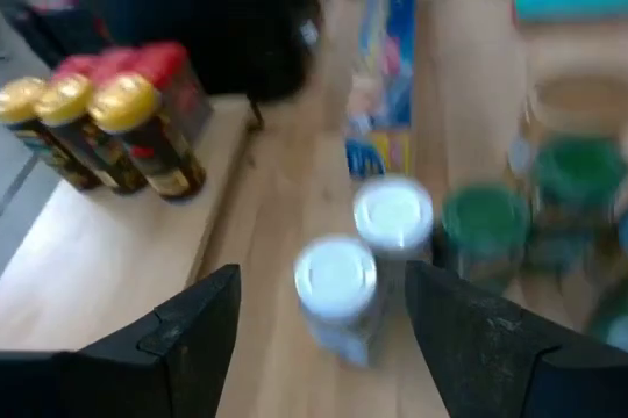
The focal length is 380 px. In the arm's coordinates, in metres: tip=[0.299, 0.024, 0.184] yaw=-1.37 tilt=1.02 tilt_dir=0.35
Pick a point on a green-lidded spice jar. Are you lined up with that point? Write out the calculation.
Green-lidded spice jar: pixel (579, 170)
Going straight down, the gripper lands at: (370, 404)
Error right in the image ≈ 0.136 m
Error up in the image ≈ 0.093 m
Image right, in the arm's axes = (cos(yaw), sin(yaw)) = (cos(-1.37), sin(-1.37)) = (0.199, -0.980)
Image up, in the arm's axes = (-sin(yaw), cos(yaw)) = (0.980, 0.199)
Move = error right × image right + error up × image up = 0.136 × (0.199, -0.980) + 0.093 × (0.980, 0.199) = (0.118, -0.115) m
Goal = tip + move = (0.299, 0.024) + (0.118, -0.115) = (0.417, -0.091) m
Distance to move = √(0.118² + (-0.115)²) = 0.165 m
Lined up (within 0.02 m)? 0.165 ≥ 0.02, so no
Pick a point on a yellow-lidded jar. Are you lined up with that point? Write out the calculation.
Yellow-lidded jar: pixel (127, 115)
Going straight down, the gripper lands at: (370, 404)
Error right in the image ≈ -0.136 m
Error up in the image ≈ 0.164 m
Image right, in the arm's axes = (cos(yaw), sin(yaw)) = (cos(-1.37), sin(-1.37)) = (0.199, -0.980)
Image up, in the arm's axes = (-sin(yaw), cos(yaw)) = (0.980, 0.199)
Move = error right × image right + error up × image up = -0.136 × (0.199, -0.980) + 0.164 × (0.980, 0.199) = (0.134, 0.166) m
Goal = tip + move = (0.299, 0.024) + (0.134, 0.166) = (0.433, 0.190) m
Distance to move = √(0.134² + 0.166²) = 0.213 m
Lined up (within 0.02 m)? 0.213 ≥ 0.02, so no
